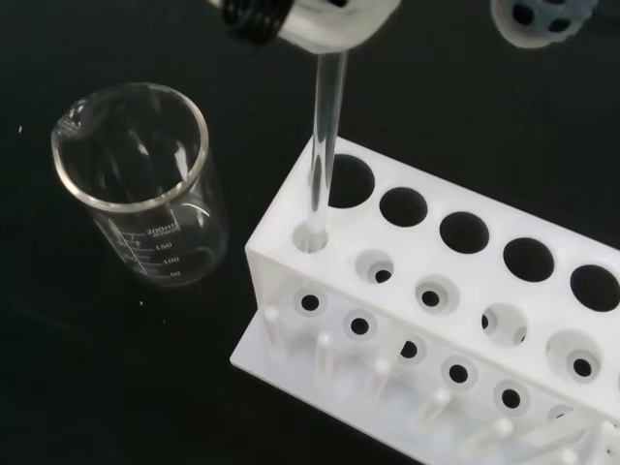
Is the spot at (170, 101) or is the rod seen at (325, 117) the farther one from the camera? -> The spot at (170, 101) sits farther back.
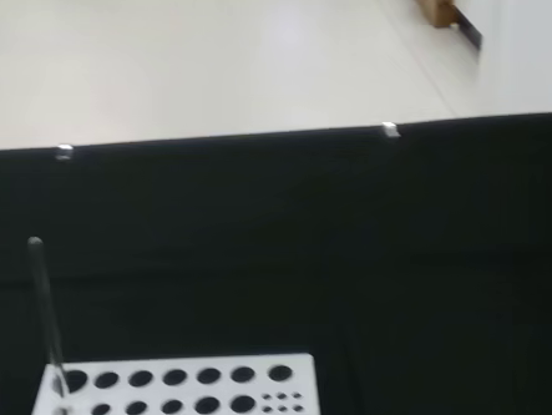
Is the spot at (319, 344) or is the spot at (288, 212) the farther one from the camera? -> The spot at (288, 212) sits farther back.
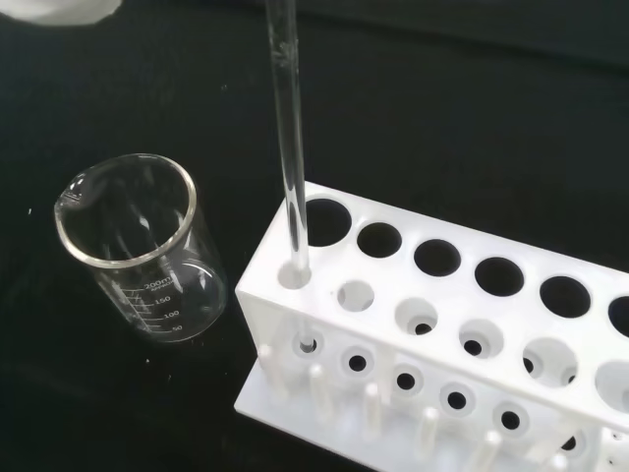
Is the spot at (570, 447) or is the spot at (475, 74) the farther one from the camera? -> The spot at (475, 74) sits farther back.
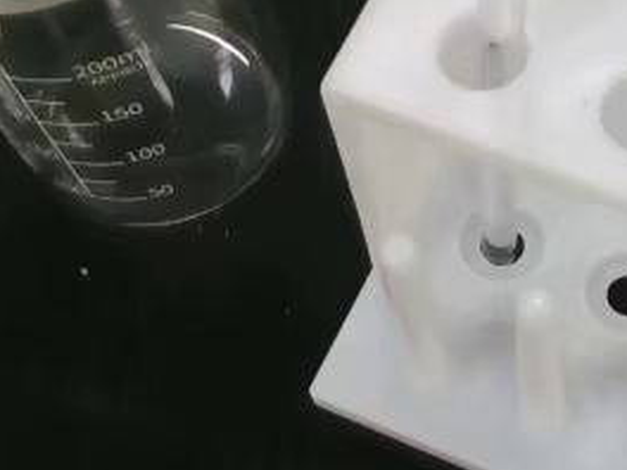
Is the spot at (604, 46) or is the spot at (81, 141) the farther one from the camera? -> The spot at (81, 141) sits farther back.
